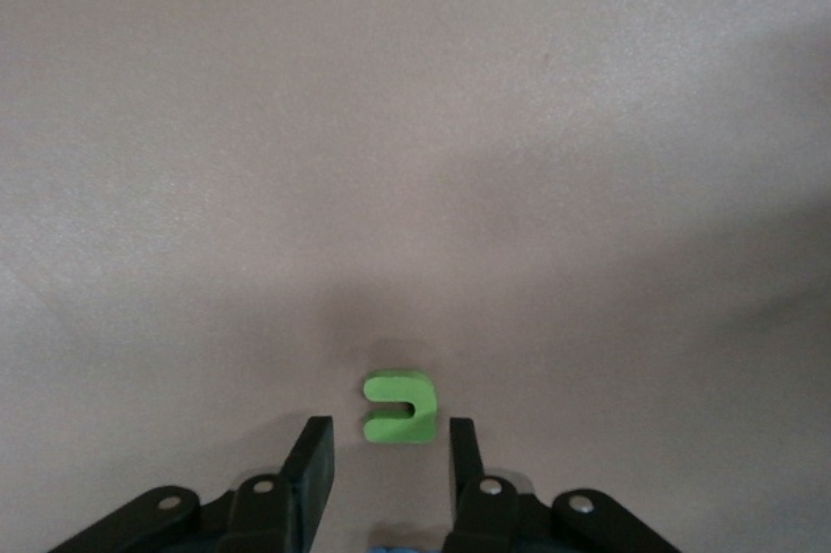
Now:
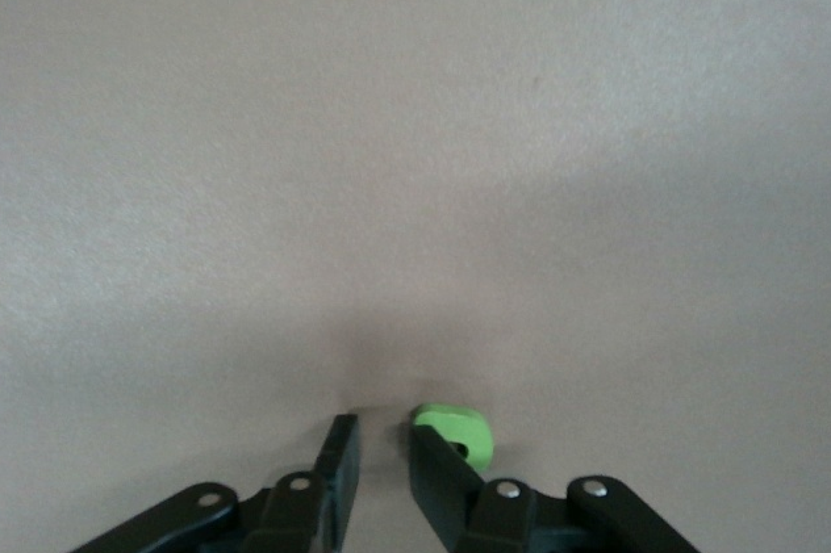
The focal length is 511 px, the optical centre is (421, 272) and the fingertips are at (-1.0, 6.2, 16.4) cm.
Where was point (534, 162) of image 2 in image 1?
[544, 133]
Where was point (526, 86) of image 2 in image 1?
[537, 62]
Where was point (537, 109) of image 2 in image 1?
[547, 84]
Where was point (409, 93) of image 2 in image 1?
[428, 70]
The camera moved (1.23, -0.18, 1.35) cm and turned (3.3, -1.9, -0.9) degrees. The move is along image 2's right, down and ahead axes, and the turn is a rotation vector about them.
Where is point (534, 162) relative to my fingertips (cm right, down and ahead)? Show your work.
Same point in image 1: (544, 133)
Lens distortion: small
Corrected for the turn = (544, 133) rotated by (-3.3, 1.9, 0.9) degrees = (562, 165)
Disparity in x = 562 − 534 = 28 px
Pixels from centre = 562 − 421 = 141 px
Depth = (focal length × move right − pixels from centre × move ahead) / disparity = (511 × 1.23 − 141 × 1.35) / 28 = (628.53 − 190.35) / 28 = 438.18 / 28 = 15.6 cm
Right of the camera = (x − centre x) × depth / focal length = (534 − 421) × 15.6 / 511 = 3.4 cm
Down from the camera = (y − centre y) × depth / focal length = (162 − 272) × 15.6 / 511 = -3.4 cm
Offset = (right, down, depth) − fingertips = (3.4, -3.4, 15.6) − (-1.0, 6.2, 16.4) = (4.4, -9.6, -0.8) cm
If I closed now, would that point be between the fingertips? no
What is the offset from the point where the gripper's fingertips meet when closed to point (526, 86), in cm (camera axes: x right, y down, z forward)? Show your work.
Same point in image 1: (537, 62)
Lens distortion: small
Corrected for the turn = (537, 62) rotated by (-3.3, 1.9, 0.9) degrees = (555, 96)
Disparity in x = 555 − 526 = 29 px
Pixels from centre = 555 − 421 = 134 px
Depth = (focal length × move right − pixels from centre × move ahead) / disparity = (511 × 1.23 − 134 × 1.35) / 29 = (628.53 − 180.9) / 29 = 447.63 / 29 = 15.4 cm
Right of the camera = (x − centre x) × depth / focal length = (526 − 421) × 15.4 / 511 = 3.2 cm
Down from the camera = (y − centre y) × depth / focal length = (86 − 272) × 15.4 / 511 = -5.6 cm
Offset = (right, down, depth) − fingertips = (3.2, -5.6, 15.4) − (-1.0, 6.2, 16.4) = (4.2, -11.8, -1.0) cm
If I closed now, would that point be between the fingertips? no
